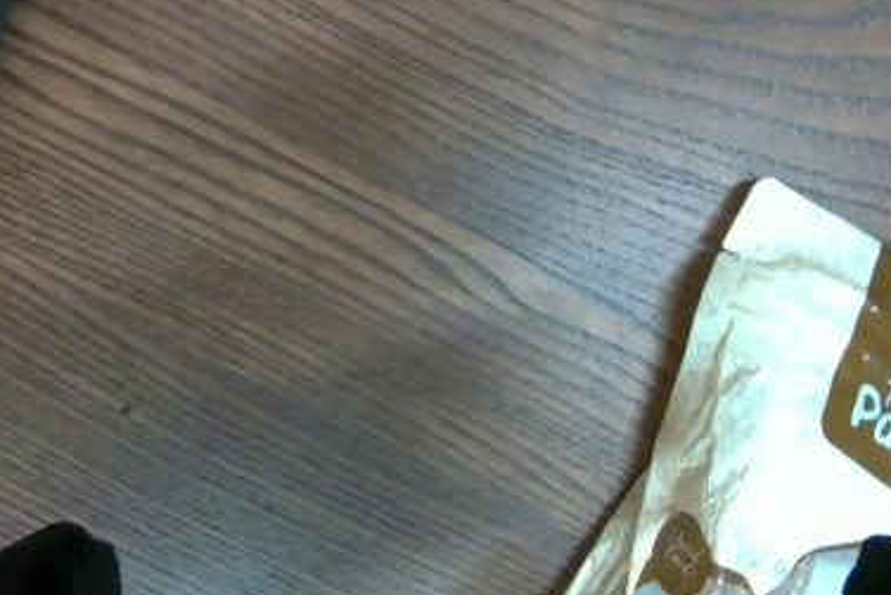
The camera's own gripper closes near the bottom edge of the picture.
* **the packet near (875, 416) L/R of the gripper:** right
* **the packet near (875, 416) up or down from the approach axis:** down
